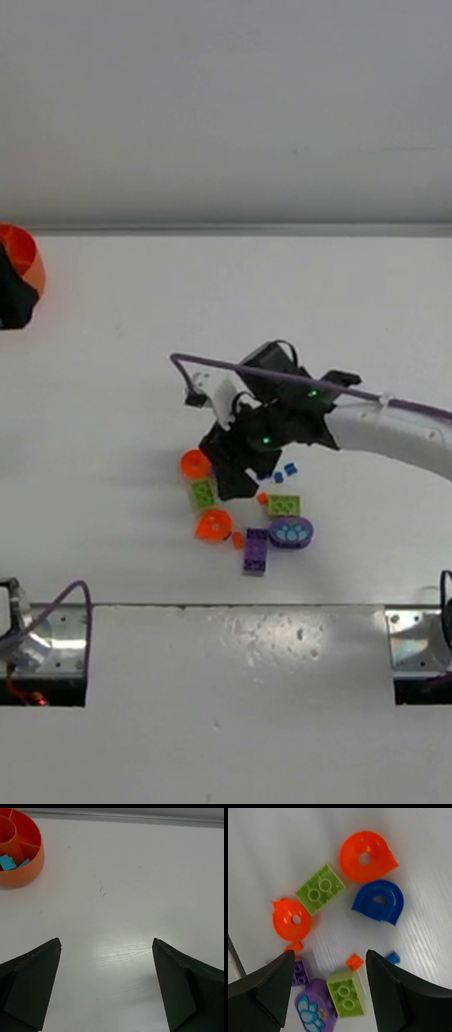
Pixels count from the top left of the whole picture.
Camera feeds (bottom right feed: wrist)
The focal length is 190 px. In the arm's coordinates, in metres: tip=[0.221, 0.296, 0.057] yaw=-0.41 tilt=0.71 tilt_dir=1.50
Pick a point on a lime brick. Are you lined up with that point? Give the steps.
Lime brick: at (345, 993)
Spot straight below the gripper: (347, 933)
Gap right in the image ≈ 0.002 m
Gap up in the image ≈ -0.065 m
Image right, in the arm's axes = (cos(yaw), sin(yaw)) = (cos(-0.41), sin(-0.41)) = (0.917, -0.399)
Image up, in the arm's axes = (-sin(yaw), cos(yaw)) = (0.399, 0.917)
Move = gap right * image right + gap up * image up = 0.002 * (0.917, -0.399) + (-0.065) * (0.399, 0.917) = (-0.024, -0.060) m
Goal = tip + move = (0.221, 0.296) + (-0.024, -0.060) = (0.197, 0.236) m
Distance to move = sqrt((-0.024)^2 + (-0.060)^2) = 0.065 m
Lined up (within 0.02 m)? 0.065 >= 0.02, so no
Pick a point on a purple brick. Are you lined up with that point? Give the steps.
Purple brick: at (300, 972)
Spot straight below the gripper: (347, 933)
Gap right in the image ≈ -0.053 m
Gap up in the image ≈ -0.047 m
Image right, in the arm's axes = (cos(yaw), sin(yaw)) = (cos(-0.41), sin(-0.41)) = (0.917, -0.399)
Image up, in the arm's axes = (-sin(yaw), cos(yaw)) = (0.399, 0.917)
Move = gap right * image right + gap up * image up = -0.053 * (0.917, -0.399) + (-0.047) * (0.399, 0.917) = (-0.067, -0.022) m
Goal = tip + move = (0.221, 0.296) + (-0.067, -0.022) = (0.154, 0.274) m
Distance to move = sqrt((-0.067)^2 + (-0.022)^2) = 0.071 m
Lined up (within 0.02 m)? 0.071 >= 0.02, so no
